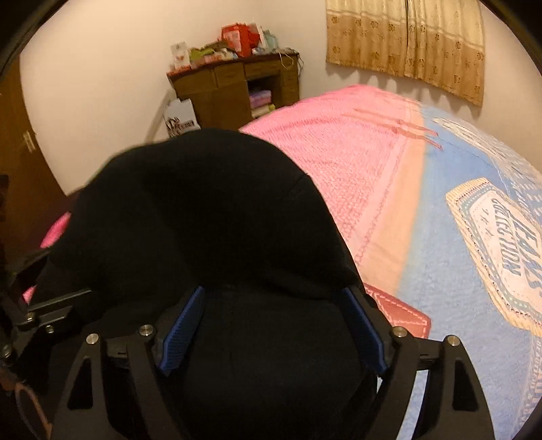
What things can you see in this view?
I can see a black fabric item, a pink, orange and blue bedspread, a beige curtain, a wooden piece of furniture with things on top, and parts of the black gripper.
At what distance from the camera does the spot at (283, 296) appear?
Its depth is about 11.8 centimetres.
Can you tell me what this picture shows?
A gripper's black fingers reach toward a crumpled black cloth or bag on a bed with a colourful patterned cover, with a curtain and a cluttered wooden piece of furniture behind.
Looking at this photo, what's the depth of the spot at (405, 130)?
I'd estimate 37.8 centimetres.
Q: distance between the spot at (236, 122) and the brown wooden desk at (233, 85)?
Roughly 29.0 centimetres in a straight line.
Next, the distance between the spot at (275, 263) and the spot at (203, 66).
Straight line: 140.2 centimetres.
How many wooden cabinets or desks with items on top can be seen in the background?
Just one.
